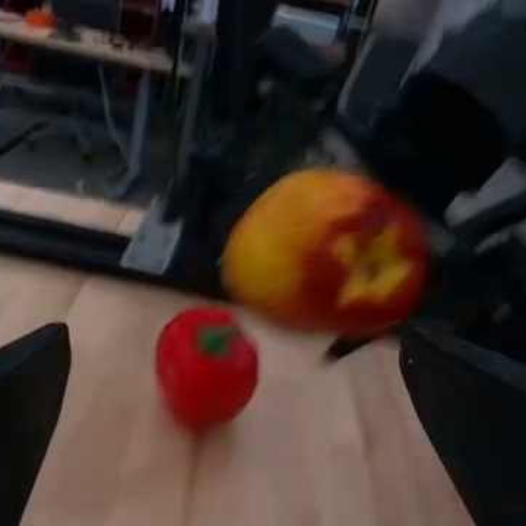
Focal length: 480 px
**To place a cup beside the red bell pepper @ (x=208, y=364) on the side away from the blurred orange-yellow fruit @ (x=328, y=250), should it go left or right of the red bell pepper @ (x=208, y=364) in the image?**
left

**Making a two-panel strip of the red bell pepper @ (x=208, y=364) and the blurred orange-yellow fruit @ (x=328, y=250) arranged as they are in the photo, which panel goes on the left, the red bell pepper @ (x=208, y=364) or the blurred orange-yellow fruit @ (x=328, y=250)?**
the red bell pepper

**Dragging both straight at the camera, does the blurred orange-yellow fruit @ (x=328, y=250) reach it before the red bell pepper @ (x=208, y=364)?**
yes

